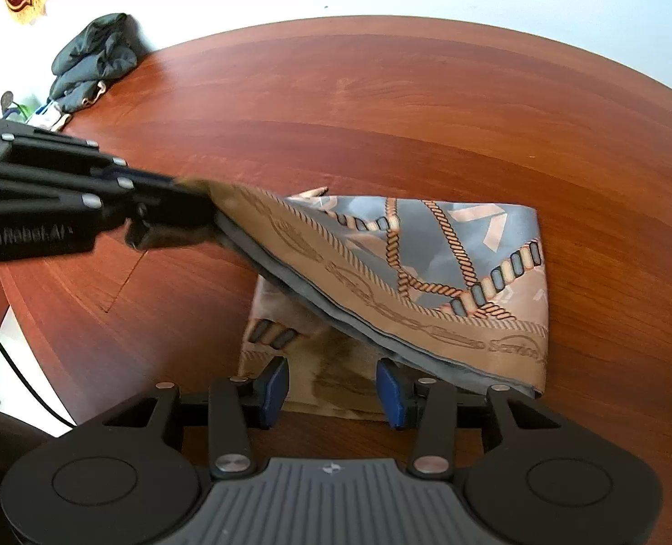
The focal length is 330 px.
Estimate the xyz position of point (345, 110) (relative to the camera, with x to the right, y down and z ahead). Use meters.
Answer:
(0.009, -0.173, 0.331)

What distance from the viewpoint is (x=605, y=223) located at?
8.03 inches

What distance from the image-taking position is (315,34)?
1.517 ft

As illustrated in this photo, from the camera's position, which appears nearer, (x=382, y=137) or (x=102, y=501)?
(x=102, y=501)

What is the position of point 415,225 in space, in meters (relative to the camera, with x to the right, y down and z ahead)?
(0.051, -0.030, 0.209)

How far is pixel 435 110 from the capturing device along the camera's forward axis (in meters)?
0.304

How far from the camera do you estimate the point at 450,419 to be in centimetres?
7.1

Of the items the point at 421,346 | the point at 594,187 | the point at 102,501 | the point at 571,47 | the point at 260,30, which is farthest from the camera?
the point at 260,30

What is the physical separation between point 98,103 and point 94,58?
13.7 centimetres

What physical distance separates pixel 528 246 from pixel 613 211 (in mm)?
117

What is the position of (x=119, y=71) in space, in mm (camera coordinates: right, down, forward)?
(-586, -553, 658)

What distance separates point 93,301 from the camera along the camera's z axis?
0.906ft

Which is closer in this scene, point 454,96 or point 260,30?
point 454,96

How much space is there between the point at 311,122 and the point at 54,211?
0.949ft

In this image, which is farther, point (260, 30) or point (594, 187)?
point (260, 30)

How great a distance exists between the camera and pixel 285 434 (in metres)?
0.182

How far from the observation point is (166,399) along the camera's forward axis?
76mm

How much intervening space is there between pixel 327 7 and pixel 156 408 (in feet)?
2.110

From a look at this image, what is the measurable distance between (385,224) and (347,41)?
0.385m

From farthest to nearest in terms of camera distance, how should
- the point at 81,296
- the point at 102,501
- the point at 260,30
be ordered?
the point at 260,30
the point at 81,296
the point at 102,501

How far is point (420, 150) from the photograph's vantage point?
0.910 feet

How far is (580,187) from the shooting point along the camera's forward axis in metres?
0.225

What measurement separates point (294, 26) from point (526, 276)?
0.590m
